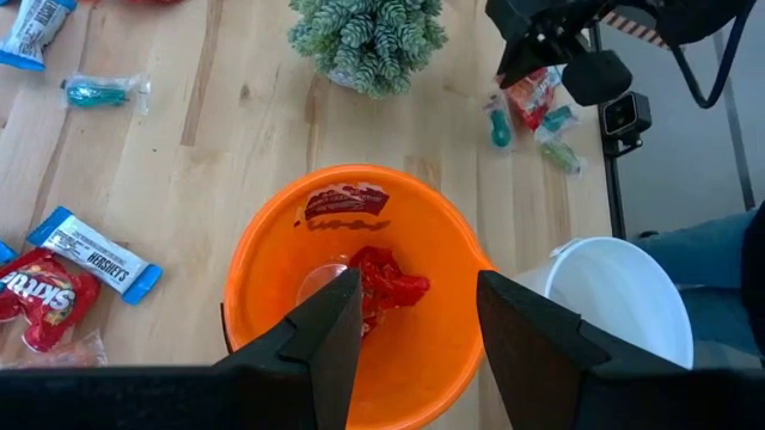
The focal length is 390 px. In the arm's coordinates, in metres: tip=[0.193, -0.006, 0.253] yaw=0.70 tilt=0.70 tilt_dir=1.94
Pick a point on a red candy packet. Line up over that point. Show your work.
Red candy packet: pixel (51, 294)
Going straight down, the gripper lands at: (322, 323)
Gap right in the picture ≈ -0.199 m
Gap up in the picture ≈ 0.016 m
Picture right, in the arm's axes = (cos(yaw), sin(yaw)) = (cos(0.70), sin(0.70)) = (0.765, 0.644)
Picture up, in the arm's axes = (-sin(yaw), cos(yaw)) = (-0.644, 0.765)
Move = gap right × picture right + gap up × picture up = -0.199 × (0.765, 0.644) + 0.016 × (-0.644, 0.765) = (-0.163, -0.116) m
Target = tip + move = (0.193, -0.006) + (-0.163, -0.116) = (0.030, -0.122) m
Length of the move = √((-0.163)² + (-0.116)²) = 0.200 m
Already lined up (within 0.02 m)? 0.200 ≥ 0.02, so no
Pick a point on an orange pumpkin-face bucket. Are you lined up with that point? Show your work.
Orange pumpkin-face bucket: pixel (354, 207)
Going straight down, the gripper lands at: (322, 323)
Gap right in the picture ≈ 0.010 m
Gap up in the picture ≈ 0.082 m
Picture right, in the arm's axes = (cos(yaw), sin(yaw)) = (cos(0.70), sin(0.70)) = (0.765, 0.644)
Picture up, in the arm's axes = (-sin(yaw), cos(yaw)) = (-0.644, 0.765)
Move = gap right × picture right + gap up × picture up = 0.010 × (0.765, 0.644) + 0.082 × (-0.644, 0.765) = (-0.045, 0.069) m
Target = tip + move = (0.193, -0.006) + (-0.045, 0.069) = (0.148, 0.063) m
Length of the move = √((-0.045)² + 0.069²) = 0.082 m
Lined up (within 0.02 m)? 0.082 ≥ 0.02, so no
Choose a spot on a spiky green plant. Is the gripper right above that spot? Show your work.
Spiky green plant: pixel (371, 40)
Going straight down, the gripper lands at: (322, 323)
Gap right in the picture ≈ 0.018 m
Gap up in the picture ≈ 0.226 m
Picture right, in the arm's axes = (cos(yaw), sin(yaw)) = (cos(0.70), sin(0.70)) = (0.765, 0.644)
Picture up, in the arm's axes = (-sin(yaw), cos(yaw)) = (-0.644, 0.765)
Move = gap right × picture right + gap up × picture up = 0.018 × (0.765, 0.644) + 0.226 × (-0.644, 0.765) = (-0.132, 0.184) m
Target = tip + move = (0.193, -0.006) + (-0.132, 0.184) = (0.061, 0.178) m
Length of the move = √((-0.132)² + 0.184²) = 0.226 m
Lined up (within 0.02 m)? 0.226 ≥ 0.02, so no
